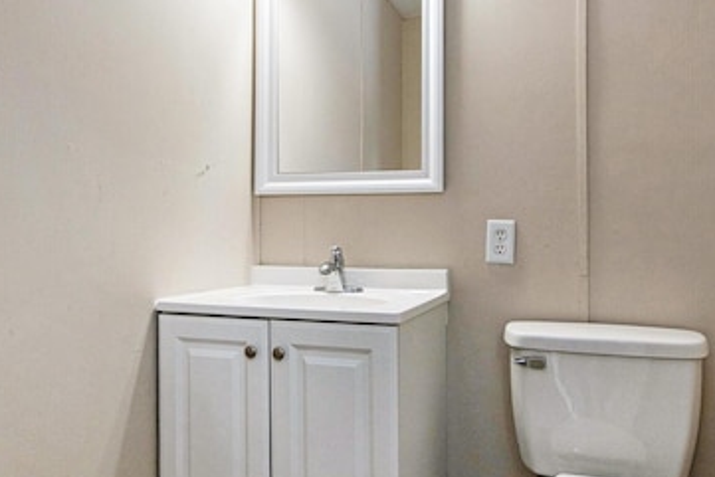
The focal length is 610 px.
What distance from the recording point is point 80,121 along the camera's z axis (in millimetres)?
1355

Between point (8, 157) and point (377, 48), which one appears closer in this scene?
point (8, 157)

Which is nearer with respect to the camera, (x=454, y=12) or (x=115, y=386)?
(x=115, y=386)

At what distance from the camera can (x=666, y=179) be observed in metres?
1.58

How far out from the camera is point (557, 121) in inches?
66.0

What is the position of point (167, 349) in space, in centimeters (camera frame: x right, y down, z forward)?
(-47, 28, 155)

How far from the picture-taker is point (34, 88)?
125 cm

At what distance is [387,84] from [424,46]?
0.16 m

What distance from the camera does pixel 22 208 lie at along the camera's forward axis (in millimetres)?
1220

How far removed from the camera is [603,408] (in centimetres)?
145

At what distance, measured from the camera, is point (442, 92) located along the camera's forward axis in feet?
5.88

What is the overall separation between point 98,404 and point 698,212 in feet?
5.04

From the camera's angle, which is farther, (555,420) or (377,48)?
(377,48)

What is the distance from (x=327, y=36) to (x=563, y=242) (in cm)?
97

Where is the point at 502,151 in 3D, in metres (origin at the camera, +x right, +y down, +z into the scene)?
(0.42, -0.25, 1.73)

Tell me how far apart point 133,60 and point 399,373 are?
972mm

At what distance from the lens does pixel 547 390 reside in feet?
4.93

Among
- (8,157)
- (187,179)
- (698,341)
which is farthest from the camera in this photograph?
(187,179)

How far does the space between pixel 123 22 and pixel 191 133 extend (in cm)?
34

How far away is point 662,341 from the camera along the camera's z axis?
141cm

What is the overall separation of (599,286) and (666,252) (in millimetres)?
191

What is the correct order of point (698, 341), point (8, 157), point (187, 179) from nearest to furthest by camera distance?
point (8, 157), point (698, 341), point (187, 179)

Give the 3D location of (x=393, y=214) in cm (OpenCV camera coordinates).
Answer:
(11, -7, 185)
